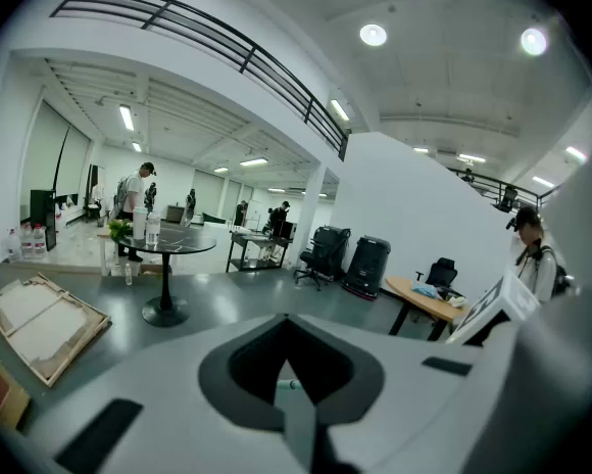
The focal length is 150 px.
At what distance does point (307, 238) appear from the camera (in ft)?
11.02

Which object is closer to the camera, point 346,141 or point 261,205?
point 346,141

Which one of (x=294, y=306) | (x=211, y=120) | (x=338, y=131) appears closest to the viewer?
(x=294, y=306)

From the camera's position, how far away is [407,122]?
3887mm

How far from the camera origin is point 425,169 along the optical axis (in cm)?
254.0

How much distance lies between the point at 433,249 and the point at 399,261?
2.283 ft

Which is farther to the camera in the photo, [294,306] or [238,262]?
[238,262]

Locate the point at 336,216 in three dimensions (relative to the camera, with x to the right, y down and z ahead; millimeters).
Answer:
(975, -507, 3651)

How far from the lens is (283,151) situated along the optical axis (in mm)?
3345

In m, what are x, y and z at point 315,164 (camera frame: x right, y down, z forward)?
(0.435, -1.550, 3.132)

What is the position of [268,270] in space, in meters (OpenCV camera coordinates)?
(-0.503, 0.621, 2.800)

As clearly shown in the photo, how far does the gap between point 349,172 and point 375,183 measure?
70.2 cm

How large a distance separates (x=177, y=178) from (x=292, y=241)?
4.67 m

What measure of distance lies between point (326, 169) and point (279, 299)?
2.86 metres

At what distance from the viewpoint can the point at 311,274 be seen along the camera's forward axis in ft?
8.87

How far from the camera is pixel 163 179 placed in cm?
402.1

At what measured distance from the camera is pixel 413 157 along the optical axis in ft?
8.75

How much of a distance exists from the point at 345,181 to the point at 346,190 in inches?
9.71

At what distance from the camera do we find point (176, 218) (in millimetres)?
4630

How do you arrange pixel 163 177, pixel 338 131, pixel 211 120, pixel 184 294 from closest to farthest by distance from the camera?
1. pixel 184 294
2. pixel 211 120
3. pixel 338 131
4. pixel 163 177

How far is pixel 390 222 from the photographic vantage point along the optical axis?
2.91m

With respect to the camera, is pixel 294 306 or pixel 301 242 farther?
pixel 301 242

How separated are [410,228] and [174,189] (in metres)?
6.88
